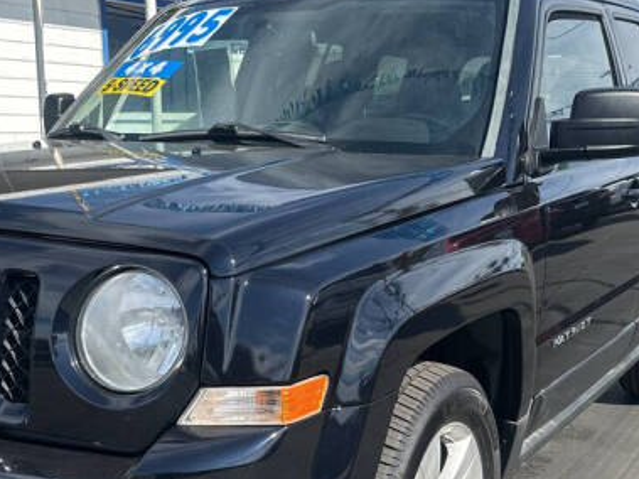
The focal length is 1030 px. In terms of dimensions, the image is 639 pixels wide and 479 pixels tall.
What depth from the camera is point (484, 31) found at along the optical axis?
3.33 meters

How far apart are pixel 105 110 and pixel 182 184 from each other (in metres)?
1.54

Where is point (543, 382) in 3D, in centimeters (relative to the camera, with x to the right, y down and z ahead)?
(70, 45, 329)

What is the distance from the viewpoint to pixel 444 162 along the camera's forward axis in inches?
113

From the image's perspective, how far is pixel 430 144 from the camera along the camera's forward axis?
307 centimetres

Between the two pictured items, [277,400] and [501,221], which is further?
[501,221]

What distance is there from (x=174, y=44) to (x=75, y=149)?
0.85 meters

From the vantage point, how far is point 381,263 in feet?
7.48

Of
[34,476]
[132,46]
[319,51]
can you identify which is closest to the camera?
[34,476]

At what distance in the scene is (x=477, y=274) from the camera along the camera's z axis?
2.61 meters

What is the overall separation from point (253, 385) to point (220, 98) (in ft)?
5.63

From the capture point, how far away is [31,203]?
2.22 meters

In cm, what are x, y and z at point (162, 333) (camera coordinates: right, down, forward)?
(-31, 18, 201)

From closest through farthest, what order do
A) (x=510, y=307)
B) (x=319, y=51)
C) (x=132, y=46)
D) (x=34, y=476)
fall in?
(x=34, y=476)
(x=510, y=307)
(x=319, y=51)
(x=132, y=46)

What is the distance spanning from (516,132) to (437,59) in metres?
0.38

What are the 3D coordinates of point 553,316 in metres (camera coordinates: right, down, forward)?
(0.73, 0.24, 3.27)

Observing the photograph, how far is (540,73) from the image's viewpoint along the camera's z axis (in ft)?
10.9

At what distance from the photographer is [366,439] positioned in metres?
2.17

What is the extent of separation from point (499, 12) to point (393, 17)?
336 mm

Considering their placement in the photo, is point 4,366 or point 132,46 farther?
point 132,46

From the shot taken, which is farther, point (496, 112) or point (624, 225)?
point (624, 225)

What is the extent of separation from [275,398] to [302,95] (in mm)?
1559

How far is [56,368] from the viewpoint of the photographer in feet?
6.58
